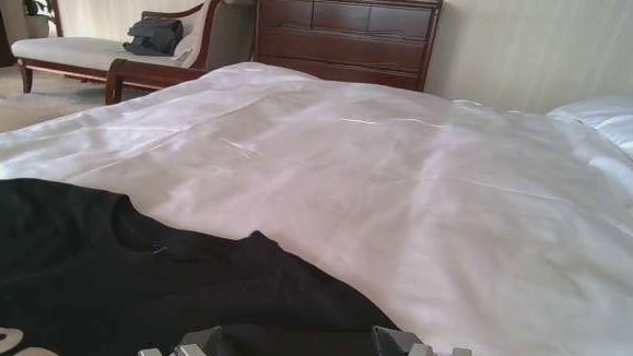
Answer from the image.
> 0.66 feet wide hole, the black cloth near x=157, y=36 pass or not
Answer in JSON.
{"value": false}
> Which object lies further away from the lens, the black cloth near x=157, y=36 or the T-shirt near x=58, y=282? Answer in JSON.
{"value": "black cloth"}
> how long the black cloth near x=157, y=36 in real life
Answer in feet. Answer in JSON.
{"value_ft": 1.2}
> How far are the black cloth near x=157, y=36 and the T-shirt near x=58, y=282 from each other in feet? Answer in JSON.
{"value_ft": 10.3}
